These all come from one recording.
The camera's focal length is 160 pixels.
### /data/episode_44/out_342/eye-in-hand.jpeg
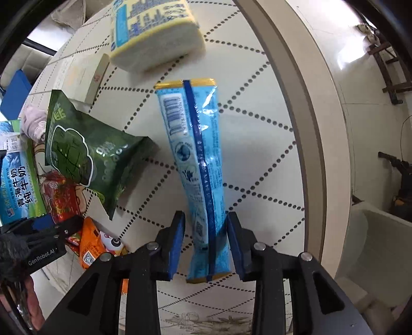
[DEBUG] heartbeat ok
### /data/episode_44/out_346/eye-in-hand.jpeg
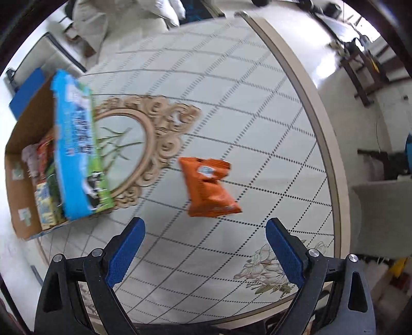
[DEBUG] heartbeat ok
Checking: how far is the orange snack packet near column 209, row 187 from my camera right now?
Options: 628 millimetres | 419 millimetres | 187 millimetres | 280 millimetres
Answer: 187 millimetres
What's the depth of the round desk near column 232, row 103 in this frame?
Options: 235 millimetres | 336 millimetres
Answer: 235 millimetres
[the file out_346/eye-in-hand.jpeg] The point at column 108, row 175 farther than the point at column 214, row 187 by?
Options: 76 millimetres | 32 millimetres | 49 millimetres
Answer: 49 millimetres
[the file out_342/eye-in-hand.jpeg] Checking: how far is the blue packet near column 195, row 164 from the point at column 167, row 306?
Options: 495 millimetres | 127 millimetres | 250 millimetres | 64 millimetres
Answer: 250 millimetres
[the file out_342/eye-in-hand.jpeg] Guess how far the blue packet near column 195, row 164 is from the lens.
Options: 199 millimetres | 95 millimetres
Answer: 95 millimetres
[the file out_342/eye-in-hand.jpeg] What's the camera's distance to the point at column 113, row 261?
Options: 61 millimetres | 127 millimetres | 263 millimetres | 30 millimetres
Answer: 61 millimetres
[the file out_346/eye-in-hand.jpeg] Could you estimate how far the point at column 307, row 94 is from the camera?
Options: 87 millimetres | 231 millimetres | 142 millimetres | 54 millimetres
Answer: 231 millimetres
